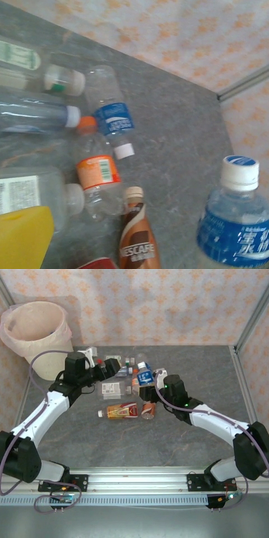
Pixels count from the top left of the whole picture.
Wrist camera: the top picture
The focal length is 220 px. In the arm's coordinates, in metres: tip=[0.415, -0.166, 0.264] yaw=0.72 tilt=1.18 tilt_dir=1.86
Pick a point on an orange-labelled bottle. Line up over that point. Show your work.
Orange-labelled bottle: pixel (96, 174)
Spot straight below the gripper: (6, 248)
Gap right in the image ~ 0.067 m
Gap up in the image ~ 0.092 m
Image right, in the arm's axes = (cos(yaw), sin(yaw)) = (cos(0.72), sin(0.72)) = (0.752, 0.659)
Image up, in the arm's axes = (-sin(yaw), cos(yaw)) = (-0.659, 0.752)
Move = gap right * image right + gap up * image up = 0.067 * (0.752, 0.659) + 0.092 * (-0.659, 0.752) = (-0.010, 0.113) m
Target = tip + move = (0.415, -0.166) + (-0.010, 0.113) = (0.405, -0.053) m
Distance to move = sqrt((-0.010)**2 + 0.113**2) = 0.113 m
Lined up before moving (within 0.02 m)? 0.113 >= 0.02, so no
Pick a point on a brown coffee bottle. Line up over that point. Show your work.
Brown coffee bottle: pixel (138, 241)
Spot straight below the gripper: (6, 248)
Gap right in the image ~ 0.151 m
Gap up in the image ~ 0.015 m
Image right, in the arm's axes = (cos(yaw), sin(yaw)) = (cos(0.72), sin(0.72)) = (0.752, 0.659)
Image up, in the arm's axes = (-sin(yaw), cos(yaw)) = (-0.659, 0.752)
Move = gap right * image right + gap up * image up = 0.151 * (0.752, 0.659) + 0.015 * (-0.659, 0.752) = (0.104, 0.111) m
Target = tip + move = (0.415, -0.166) + (0.104, 0.111) = (0.519, -0.055) m
Distance to move = sqrt(0.104**2 + 0.111**2) = 0.152 m
Lined up before moving (within 0.02 m)? 0.152 >= 0.02, so no
